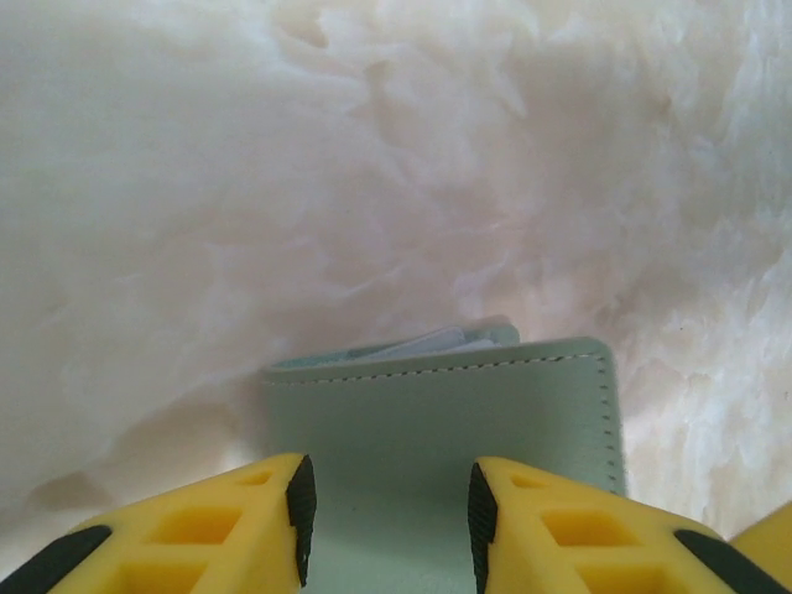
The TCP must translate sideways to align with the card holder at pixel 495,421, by 0.020 m to the right.
